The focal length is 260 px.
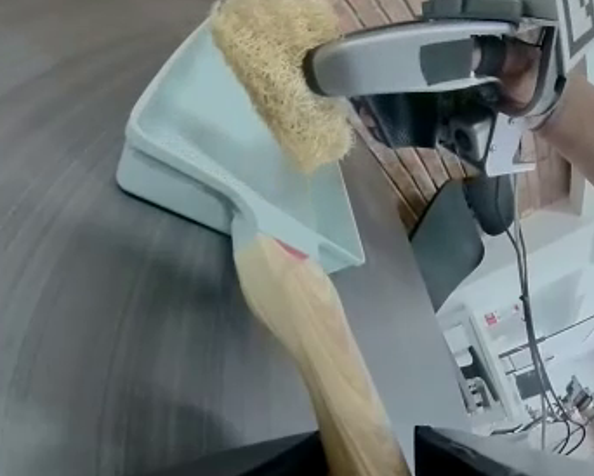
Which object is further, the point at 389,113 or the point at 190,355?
the point at 389,113

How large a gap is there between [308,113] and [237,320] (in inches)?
4.03

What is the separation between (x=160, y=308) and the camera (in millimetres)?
98

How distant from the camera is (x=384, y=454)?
0.061 m

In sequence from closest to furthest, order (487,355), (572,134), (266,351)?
(266,351), (572,134), (487,355)

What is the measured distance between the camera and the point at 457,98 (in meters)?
0.156

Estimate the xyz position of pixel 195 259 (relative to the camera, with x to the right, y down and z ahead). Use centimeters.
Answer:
(-4.8, 0.9, 12.6)

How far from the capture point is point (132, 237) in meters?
0.106

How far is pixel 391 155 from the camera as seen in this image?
794 mm

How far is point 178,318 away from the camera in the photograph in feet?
0.331

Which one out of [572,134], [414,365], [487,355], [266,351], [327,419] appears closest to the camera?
[327,419]

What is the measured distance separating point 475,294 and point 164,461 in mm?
1296

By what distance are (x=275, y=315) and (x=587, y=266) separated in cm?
169.5

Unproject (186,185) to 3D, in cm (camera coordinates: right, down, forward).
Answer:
(-4.8, -2.4, 11.9)

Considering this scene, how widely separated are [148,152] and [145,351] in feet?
0.237

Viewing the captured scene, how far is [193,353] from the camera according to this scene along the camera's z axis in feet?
0.317

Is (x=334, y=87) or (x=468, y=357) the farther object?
(x=468, y=357)

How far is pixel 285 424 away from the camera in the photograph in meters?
0.105

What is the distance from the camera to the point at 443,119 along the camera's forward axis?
0.170 metres

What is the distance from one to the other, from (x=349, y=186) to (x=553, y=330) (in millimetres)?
2214

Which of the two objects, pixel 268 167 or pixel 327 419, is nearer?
pixel 327 419

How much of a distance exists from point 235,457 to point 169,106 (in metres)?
0.188

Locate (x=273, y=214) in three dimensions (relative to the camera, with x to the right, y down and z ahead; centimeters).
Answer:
(-1.2, -1.2, 13.4)
